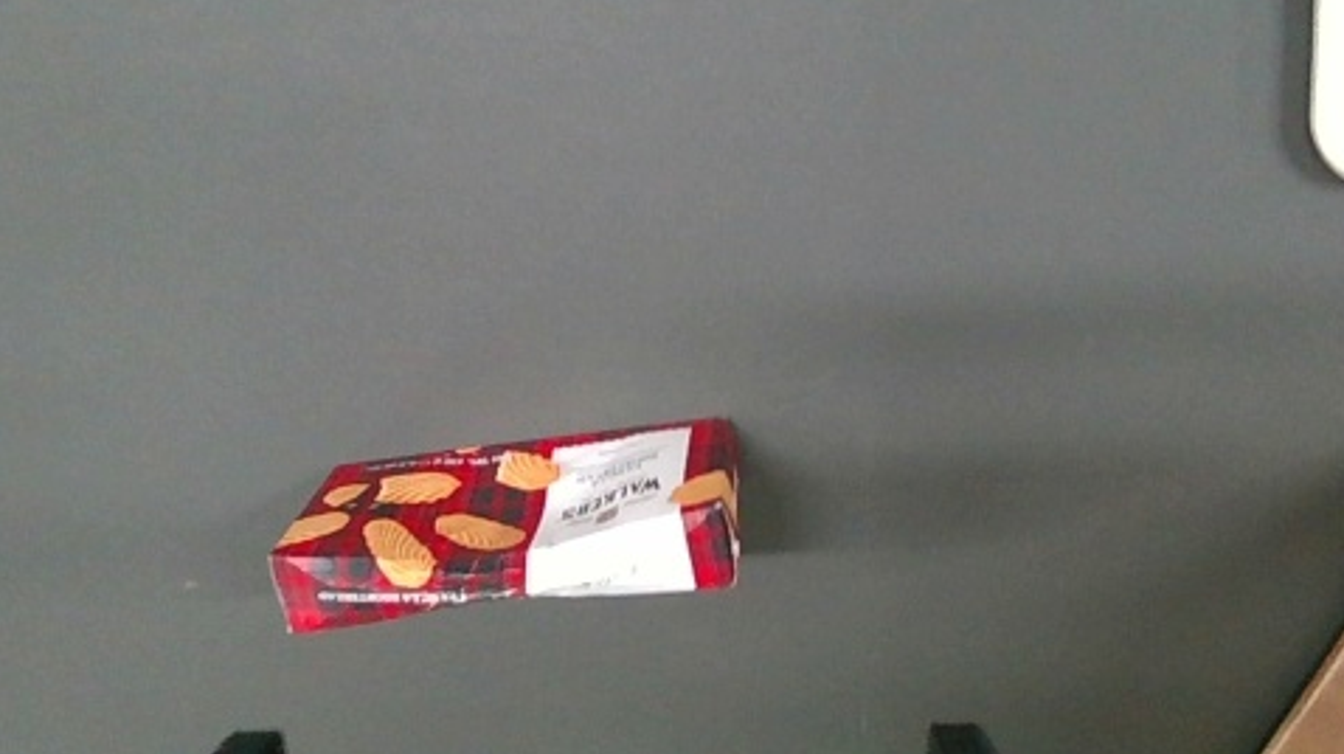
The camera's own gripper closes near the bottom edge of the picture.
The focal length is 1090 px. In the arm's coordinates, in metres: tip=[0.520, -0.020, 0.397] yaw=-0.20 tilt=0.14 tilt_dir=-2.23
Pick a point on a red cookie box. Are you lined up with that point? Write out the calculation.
Red cookie box: pixel (510, 527)
Spot straight below the gripper: (700, 264)
Error right in the picture ≈ -0.087 m
Error up in the picture ≈ -0.111 m
Picture right, in the arm's axes = (cos(yaw), sin(yaw)) = (cos(-0.20), sin(-0.20)) = (0.980, -0.199)
Picture up, in the arm's axes = (-sin(yaw), cos(yaw)) = (0.199, 0.980)
Move = error right · picture right + error up · picture up = -0.087 · (0.980, -0.199) + (-0.111) · (0.199, 0.980) = (-0.107, -0.091) m
New position = tip + move = (0.520, -0.020) + (-0.107, -0.091) = (0.413, -0.111) m
Length of the move = √((-0.107)² + (-0.091)²) = 0.140 m
Lined up (within 0.02 m)? 0.140 ≥ 0.02, so no
